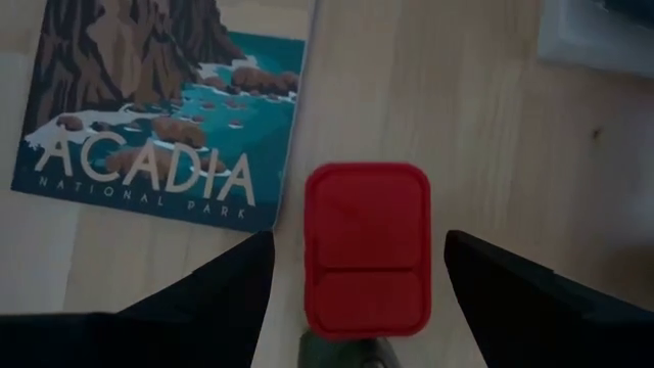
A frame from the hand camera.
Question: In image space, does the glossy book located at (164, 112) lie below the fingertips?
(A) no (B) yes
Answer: A

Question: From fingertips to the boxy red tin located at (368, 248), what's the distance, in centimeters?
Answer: 1.3 centimeters.

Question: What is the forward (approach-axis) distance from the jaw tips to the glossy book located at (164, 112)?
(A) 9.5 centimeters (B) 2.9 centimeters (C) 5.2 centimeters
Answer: A

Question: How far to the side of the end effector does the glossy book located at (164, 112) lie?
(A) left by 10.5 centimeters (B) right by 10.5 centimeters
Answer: A

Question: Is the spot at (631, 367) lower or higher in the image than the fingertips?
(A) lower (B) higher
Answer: A

